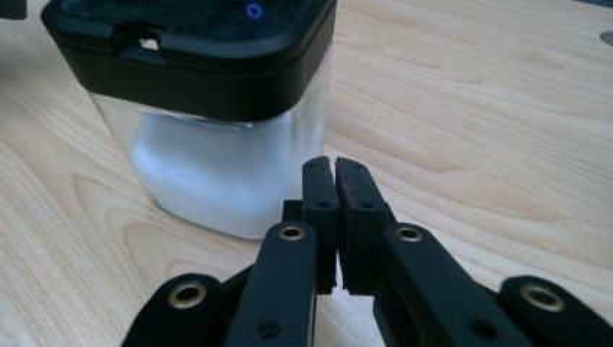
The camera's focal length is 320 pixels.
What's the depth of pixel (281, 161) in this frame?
The image puts pixel (281, 161) at a depth of 9.6 cm.
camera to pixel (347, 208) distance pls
Pixel (347, 208) lies at roughly 8.0 cm from the camera.
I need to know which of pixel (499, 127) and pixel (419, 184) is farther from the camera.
Seen from the camera, of pixel (499, 127) and pixel (419, 184) the further one is pixel (499, 127).
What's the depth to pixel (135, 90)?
Seen from the camera, pixel (135, 90) lies at a depth of 8.6 cm.
